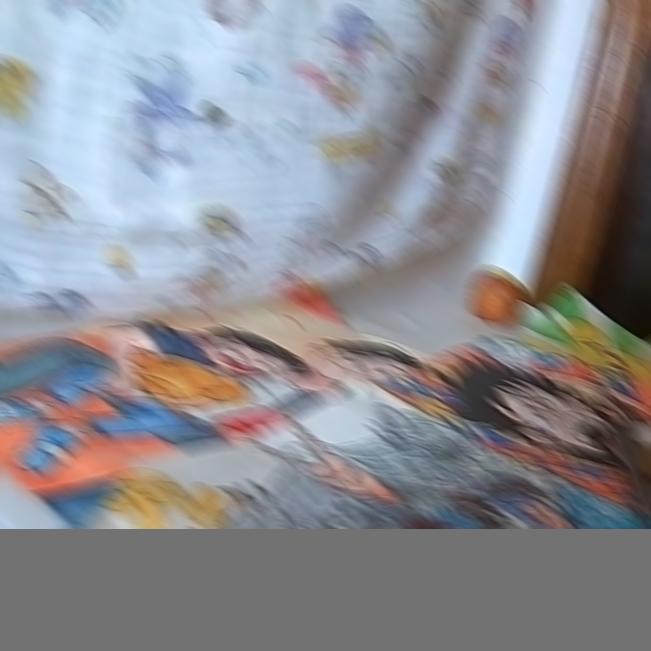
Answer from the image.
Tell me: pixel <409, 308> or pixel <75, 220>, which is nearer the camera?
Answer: pixel <75, 220>
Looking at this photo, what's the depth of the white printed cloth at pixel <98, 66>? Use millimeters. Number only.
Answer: 325
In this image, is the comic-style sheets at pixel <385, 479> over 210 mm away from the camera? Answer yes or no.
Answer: Yes.
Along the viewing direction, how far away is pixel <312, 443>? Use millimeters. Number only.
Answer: 327
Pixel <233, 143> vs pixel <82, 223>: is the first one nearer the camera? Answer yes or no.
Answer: No.
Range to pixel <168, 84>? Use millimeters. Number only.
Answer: 361
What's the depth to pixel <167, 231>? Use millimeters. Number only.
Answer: 384
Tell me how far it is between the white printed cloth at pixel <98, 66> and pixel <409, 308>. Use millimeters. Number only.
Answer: 471
